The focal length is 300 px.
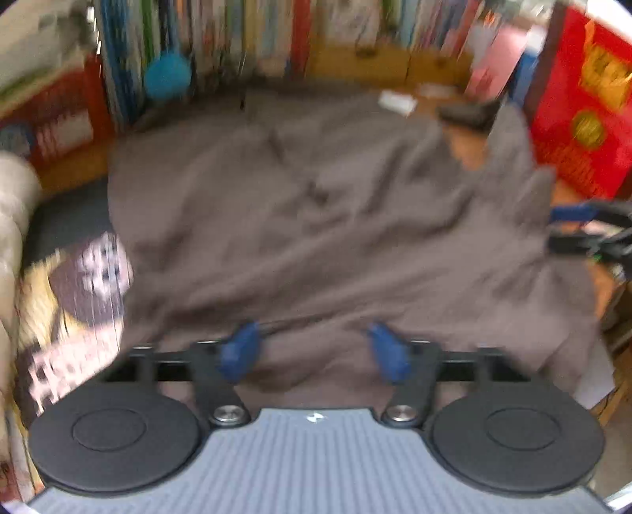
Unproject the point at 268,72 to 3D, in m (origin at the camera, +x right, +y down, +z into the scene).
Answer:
(-0.095, -0.349, 0.494)

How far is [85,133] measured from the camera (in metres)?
0.332

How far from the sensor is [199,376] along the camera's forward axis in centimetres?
7.7

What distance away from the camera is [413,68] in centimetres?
59.5

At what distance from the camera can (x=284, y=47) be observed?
466mm

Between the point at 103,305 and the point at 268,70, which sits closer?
the point at 103,305

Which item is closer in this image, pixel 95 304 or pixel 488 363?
pixel 488 363

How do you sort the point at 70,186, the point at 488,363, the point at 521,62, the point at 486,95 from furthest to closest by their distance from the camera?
the point at 486,95
the point at 521,62
the point at 70,186
the point at 488,363

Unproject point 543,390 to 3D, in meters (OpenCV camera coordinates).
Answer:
(0.062, 0.038, 0.056)

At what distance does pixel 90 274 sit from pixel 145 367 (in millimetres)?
216

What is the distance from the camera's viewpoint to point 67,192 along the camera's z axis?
1.019 ft

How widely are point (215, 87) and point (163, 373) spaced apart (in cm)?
51.4

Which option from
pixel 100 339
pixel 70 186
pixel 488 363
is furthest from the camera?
pixel 70 186

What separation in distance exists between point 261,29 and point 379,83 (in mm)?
291

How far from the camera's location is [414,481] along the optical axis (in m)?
0.041

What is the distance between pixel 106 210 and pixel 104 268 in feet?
0.332

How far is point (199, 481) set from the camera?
4.0 centimetres

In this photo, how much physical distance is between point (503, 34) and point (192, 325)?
0.892 m

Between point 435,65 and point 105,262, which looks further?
point 435,65

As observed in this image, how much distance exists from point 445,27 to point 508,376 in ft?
2.823

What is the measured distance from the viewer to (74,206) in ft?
0.946

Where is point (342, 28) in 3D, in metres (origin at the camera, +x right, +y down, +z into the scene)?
(0.050, -0.435, 0.452)

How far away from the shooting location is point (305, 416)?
6.4 centimetres
